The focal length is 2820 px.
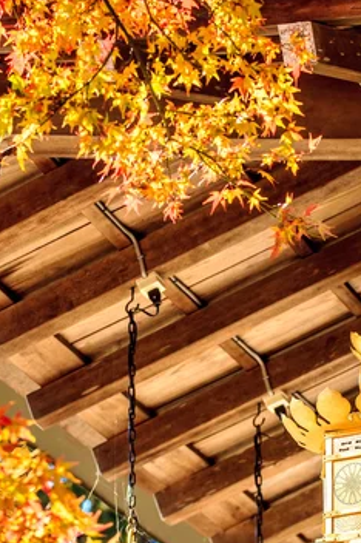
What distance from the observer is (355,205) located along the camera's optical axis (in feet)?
29.8

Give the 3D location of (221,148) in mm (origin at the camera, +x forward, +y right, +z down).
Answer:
(5986, 87, -260)

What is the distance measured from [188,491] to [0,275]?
1870 millimetres

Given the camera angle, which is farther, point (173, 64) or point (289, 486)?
point (289, 486)

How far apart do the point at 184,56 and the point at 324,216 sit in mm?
3399

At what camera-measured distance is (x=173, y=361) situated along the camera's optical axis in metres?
9.63

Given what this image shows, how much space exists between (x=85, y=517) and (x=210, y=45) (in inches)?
52.2

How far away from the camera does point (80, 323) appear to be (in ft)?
31.5

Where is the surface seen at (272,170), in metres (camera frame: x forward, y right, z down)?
(8.67, 0.28, -0.31)

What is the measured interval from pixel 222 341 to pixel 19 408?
1.00 m

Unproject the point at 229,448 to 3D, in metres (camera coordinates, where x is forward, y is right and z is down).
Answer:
(10.76, 0.19, 0.67)

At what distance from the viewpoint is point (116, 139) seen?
583cm

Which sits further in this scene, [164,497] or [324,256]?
[164,497]

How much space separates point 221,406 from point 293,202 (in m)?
1.62

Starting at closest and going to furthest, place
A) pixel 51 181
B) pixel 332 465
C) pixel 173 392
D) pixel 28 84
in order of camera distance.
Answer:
pixel 28 84 < pixel 332 465 < pixel 51 181 < pixel 173 392

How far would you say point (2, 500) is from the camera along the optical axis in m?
4.67

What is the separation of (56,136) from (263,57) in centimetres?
64

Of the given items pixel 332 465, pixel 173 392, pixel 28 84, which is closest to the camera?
pixel 28 84

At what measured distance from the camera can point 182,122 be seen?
233 inches

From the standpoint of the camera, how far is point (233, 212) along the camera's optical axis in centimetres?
872

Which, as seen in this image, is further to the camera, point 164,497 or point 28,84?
point 164,497

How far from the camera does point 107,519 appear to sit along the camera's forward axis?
22.3 meters

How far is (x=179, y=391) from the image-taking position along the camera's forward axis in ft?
33.6
